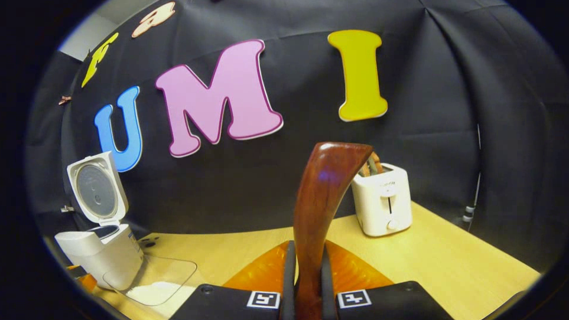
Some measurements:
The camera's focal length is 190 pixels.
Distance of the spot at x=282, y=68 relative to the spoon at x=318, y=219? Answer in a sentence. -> The distance from the spoon at x=318, y=219 to the spot at x=282, y=68 is 47.4 centimetres.
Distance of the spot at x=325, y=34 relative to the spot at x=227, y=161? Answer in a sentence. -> The distance from the spot at x=227, y=161 to the spot at x=325, y=34 is 49.6 centimetres.
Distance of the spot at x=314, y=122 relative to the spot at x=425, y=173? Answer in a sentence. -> The distance from the spot at x=425, y=173 to the spot at x=314, y=122 is 38.6 centimetres.
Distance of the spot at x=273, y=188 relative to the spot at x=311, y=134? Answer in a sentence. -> The distance from the spot at x=311, y=134 to the spot at x=273, y=188 is 20.5 centimetres.
